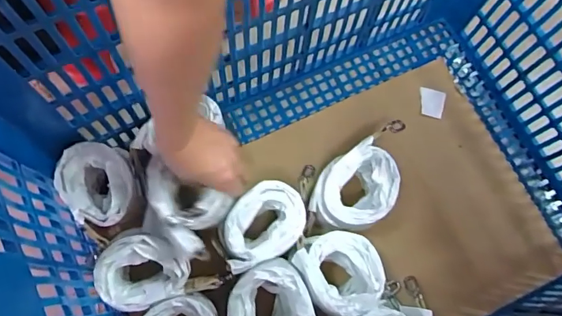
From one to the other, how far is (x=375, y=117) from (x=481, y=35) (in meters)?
0.213

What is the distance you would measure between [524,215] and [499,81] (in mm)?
209

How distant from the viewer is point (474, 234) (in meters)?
0.634

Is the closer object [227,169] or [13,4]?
[13,4]

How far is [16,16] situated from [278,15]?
0.278m

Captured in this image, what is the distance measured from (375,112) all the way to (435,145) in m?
0.104

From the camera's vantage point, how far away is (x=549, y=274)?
2.048 ft

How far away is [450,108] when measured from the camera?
27.07 inches

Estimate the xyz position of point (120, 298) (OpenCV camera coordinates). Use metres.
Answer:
(-0.185, 0.163, 0.486)

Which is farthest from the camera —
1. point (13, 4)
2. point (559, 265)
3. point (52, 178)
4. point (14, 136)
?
point (559, 265)

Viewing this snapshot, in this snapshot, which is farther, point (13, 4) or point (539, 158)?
point (539, 158)

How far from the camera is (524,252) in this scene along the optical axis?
62.5 cm

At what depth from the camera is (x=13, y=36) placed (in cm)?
35.0

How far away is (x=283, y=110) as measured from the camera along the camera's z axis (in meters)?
0.682

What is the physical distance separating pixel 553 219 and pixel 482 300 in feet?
0.592

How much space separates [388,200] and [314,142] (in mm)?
217

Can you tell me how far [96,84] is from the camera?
0.469 meters

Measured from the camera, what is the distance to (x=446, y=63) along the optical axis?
0.736 metres

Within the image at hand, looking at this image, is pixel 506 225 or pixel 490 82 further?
pixel 490 82

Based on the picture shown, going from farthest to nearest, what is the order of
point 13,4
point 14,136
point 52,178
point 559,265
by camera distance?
point 559,265
point 52,178
point 14,136
point 13,4

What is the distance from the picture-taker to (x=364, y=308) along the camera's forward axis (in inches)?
19.25

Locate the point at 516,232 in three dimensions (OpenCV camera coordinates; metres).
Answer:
(0.338, 0.109, 0.639)

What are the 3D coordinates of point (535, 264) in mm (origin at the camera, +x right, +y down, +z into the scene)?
(357, 151, 622)
